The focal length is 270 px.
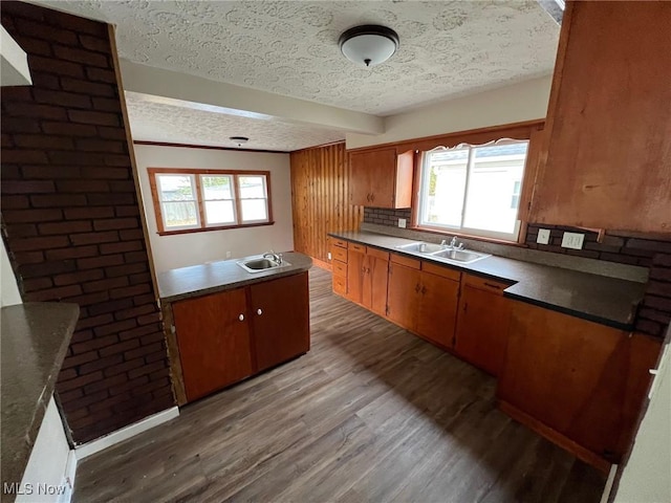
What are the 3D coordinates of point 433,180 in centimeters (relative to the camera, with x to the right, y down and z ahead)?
(118, -85, 322)

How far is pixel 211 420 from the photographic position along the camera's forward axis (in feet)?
6.23

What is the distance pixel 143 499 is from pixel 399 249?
2.61m

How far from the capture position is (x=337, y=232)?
435 cm

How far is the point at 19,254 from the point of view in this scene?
1321 millimetres

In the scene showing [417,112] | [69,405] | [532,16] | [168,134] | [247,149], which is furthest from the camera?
[247,149]

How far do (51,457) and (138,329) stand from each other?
65cm

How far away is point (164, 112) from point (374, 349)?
10.5 feet

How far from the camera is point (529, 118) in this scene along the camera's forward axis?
213 centimetres

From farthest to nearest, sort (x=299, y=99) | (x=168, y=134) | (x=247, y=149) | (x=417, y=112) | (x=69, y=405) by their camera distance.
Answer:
1. (x=247, y=149)
2. (x=168, y=134)
3. (x=417, y=112)
4. (x=299, y=99)
5. (x=69, y=405)

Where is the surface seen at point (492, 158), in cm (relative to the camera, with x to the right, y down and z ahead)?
(155, -92, 265)

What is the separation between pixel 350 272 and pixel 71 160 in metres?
2.84

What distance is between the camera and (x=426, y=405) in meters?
2.01

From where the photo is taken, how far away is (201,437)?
5.80 ft

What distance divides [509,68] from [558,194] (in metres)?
1.62

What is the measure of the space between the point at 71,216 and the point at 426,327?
285 centimetres

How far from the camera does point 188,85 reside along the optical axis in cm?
191

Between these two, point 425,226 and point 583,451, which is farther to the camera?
point 425,226

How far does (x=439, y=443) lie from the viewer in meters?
1.71

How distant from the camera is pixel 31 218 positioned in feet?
4.35

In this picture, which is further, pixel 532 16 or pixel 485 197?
pixel 485 197

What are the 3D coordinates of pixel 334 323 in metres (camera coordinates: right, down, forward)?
(-0.01, 0.86, 3.21)
